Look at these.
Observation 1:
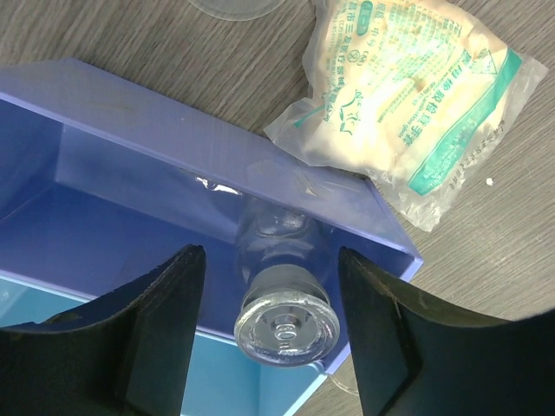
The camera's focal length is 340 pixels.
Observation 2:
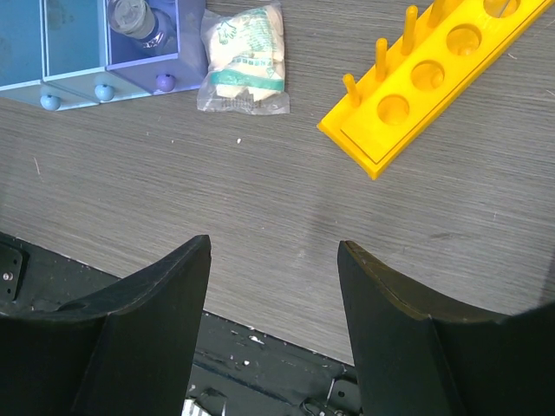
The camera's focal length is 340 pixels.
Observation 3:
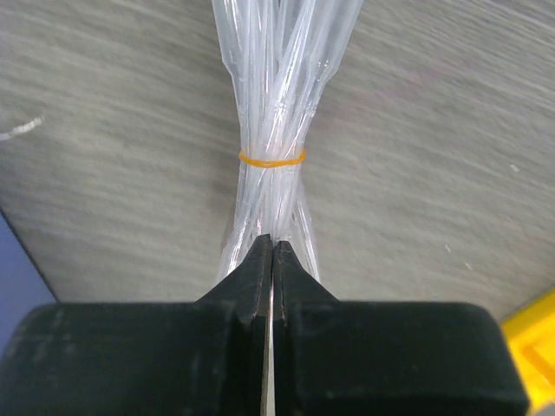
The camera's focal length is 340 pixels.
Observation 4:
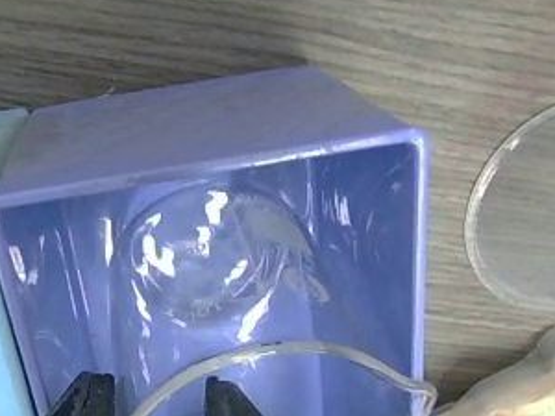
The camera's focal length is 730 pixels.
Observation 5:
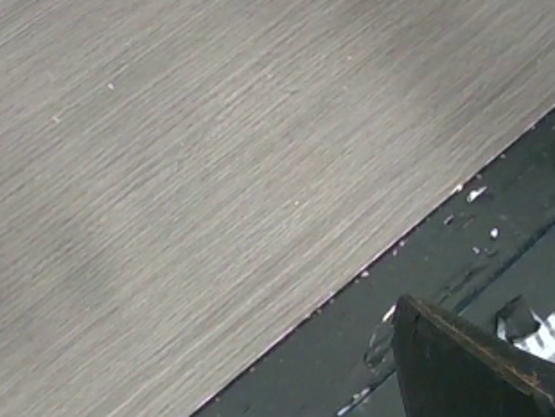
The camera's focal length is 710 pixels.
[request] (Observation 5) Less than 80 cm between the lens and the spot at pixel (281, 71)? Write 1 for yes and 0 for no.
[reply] 1
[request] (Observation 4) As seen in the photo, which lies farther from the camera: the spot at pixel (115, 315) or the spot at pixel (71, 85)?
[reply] The spot at pixel (115, 315).
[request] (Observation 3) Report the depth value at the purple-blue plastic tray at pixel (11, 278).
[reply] 16.1 cm.
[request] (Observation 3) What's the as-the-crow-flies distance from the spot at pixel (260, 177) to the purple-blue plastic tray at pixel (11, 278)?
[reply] 13.1 cm.
